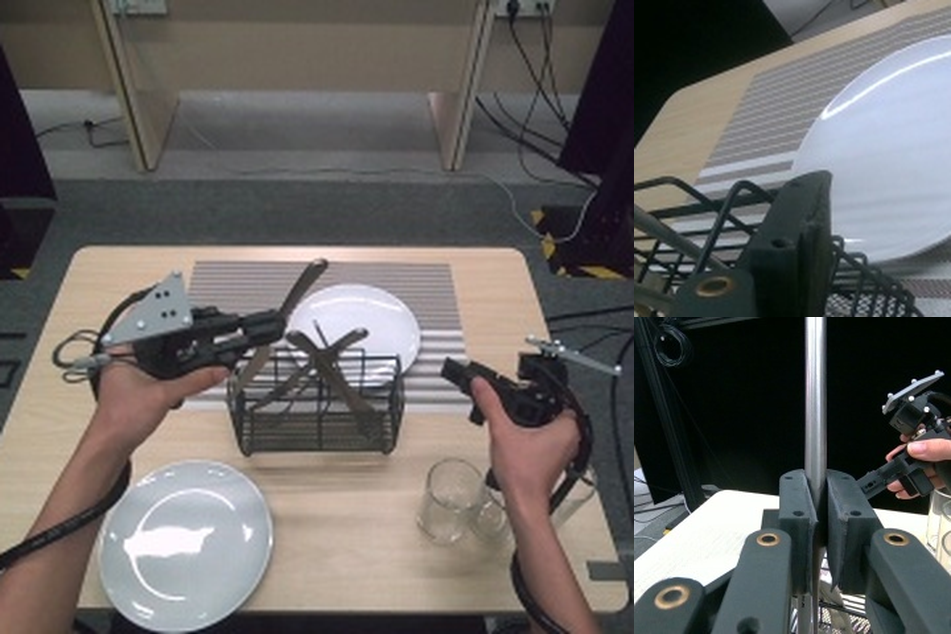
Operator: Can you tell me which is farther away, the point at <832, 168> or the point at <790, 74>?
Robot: point at <790, 74>
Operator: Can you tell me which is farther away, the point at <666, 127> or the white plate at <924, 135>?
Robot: point at <666, 127>
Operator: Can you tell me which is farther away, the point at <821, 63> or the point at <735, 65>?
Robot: point at <735, 65>
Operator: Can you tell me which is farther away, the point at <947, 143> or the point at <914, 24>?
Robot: point at <914, 24>
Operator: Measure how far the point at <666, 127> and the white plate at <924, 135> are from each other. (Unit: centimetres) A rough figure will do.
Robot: 46
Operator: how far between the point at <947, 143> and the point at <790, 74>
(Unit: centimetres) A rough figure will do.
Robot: 28
